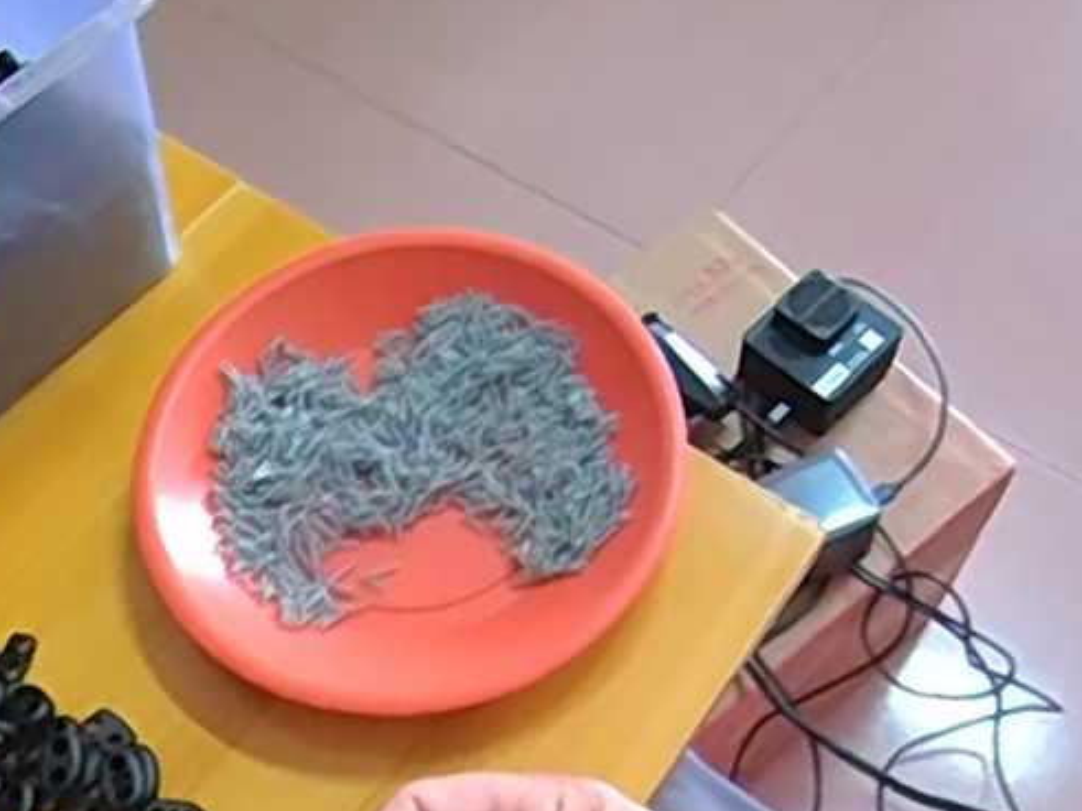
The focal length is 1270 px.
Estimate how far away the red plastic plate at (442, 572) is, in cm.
46.7
